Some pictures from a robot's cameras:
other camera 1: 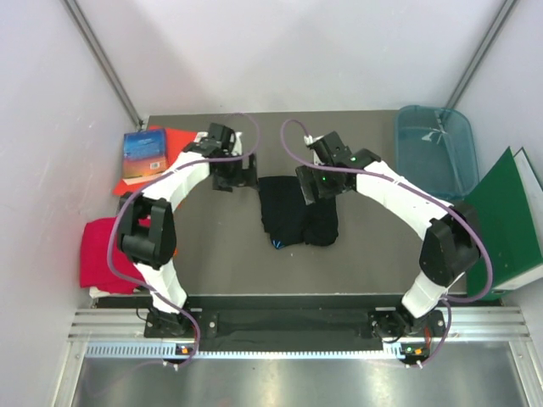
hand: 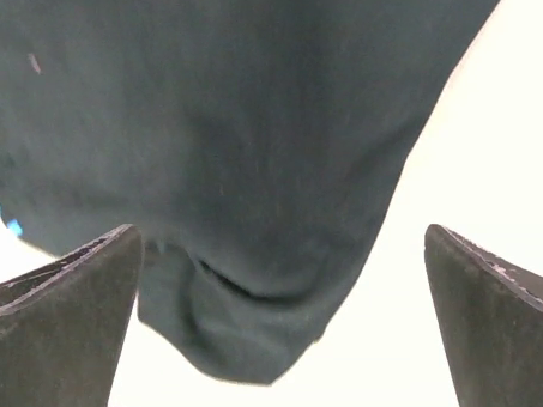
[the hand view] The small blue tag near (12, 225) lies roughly 9 in from the fingertips.
